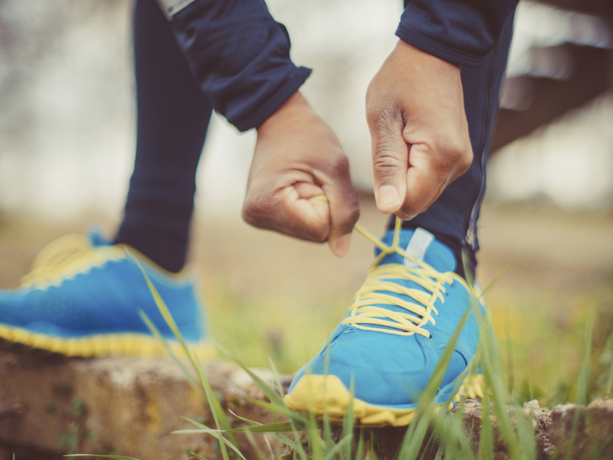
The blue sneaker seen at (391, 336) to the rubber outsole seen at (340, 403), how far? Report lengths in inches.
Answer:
3.3
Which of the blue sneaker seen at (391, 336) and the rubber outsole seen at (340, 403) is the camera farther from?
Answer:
blue sneaker
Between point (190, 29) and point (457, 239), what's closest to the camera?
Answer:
point (190, 29)
